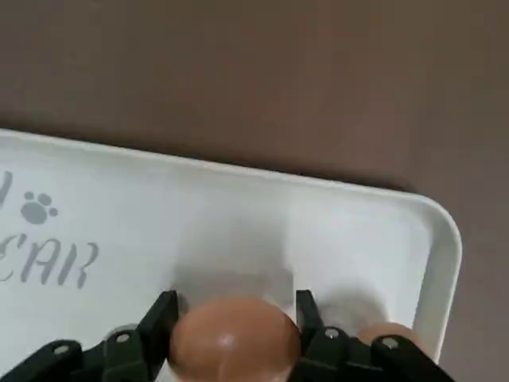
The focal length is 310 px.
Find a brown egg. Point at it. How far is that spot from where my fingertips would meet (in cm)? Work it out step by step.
Where the fingertips would meet: pixel (238, 300), depth: about 15.6 cm
Brown egg: pixel (233, 343), depth: about 11.9 cm
Ahead = object depth - fingertip depth = 11.9 - 15.6 = -3.7 cm
Right of the fingertips: about 0.0 cm
Down from the fingertips: about 0.4 cm
Distance = sqrt(ahead^2 + right^2 + down^2) = sqrt((-3.7)^2 + 0.0^2 + 0.4^2) = 3.7 cm
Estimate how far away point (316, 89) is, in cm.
15.3
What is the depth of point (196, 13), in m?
0.143
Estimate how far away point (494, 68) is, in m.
0.162
